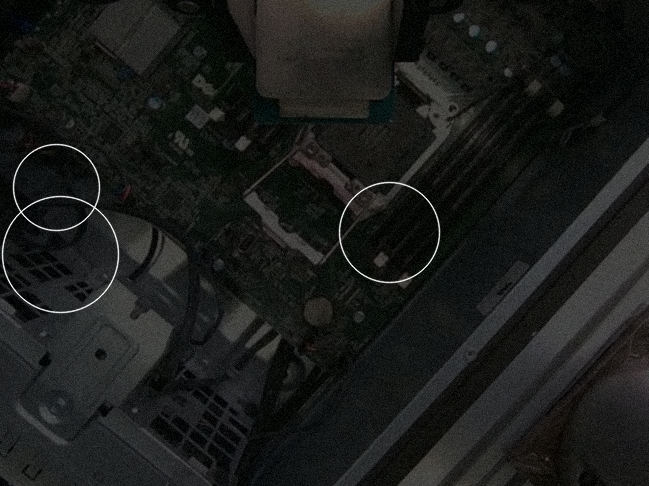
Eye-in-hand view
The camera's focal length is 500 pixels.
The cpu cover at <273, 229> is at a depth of 33.2 cm.
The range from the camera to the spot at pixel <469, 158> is 32.1 cm.
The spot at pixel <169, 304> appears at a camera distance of 35.6 cm.
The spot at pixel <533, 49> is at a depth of 31.7 cm.
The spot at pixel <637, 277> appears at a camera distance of 35.4 cm.
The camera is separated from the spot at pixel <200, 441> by 29.3 cm.
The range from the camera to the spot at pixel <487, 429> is 36.6 cm.
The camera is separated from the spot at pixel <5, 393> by 26.6 cm.
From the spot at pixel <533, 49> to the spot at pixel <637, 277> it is 18.4 cm.
